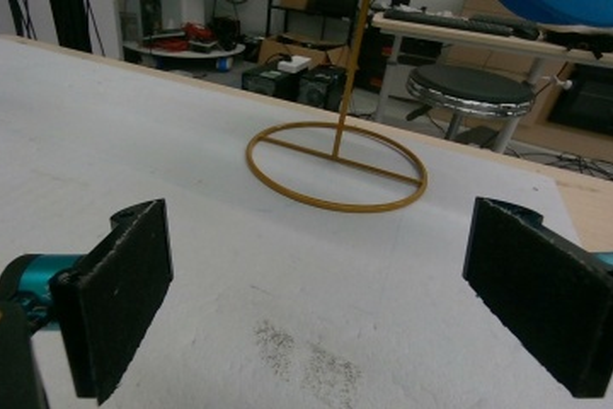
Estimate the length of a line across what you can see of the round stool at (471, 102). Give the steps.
Real span ≈ 25.1 cm
Endpoints: (424, 102), (532, 102)
Span in pixels = 532 − 424 = 108 px
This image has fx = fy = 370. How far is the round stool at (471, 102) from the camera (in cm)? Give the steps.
Distance = focal length × real span ÷ span in pixels = 370 × 25.1 ÷ 108 = 86.0 cm
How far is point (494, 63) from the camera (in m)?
2.011
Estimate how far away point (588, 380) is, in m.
0.067
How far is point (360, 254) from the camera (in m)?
0.229
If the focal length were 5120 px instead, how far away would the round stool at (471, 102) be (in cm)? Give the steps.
Distance = focal length × real span ÷ span in pixels = 5120 × 25.1 ÷ 108 = 1189.9 cm
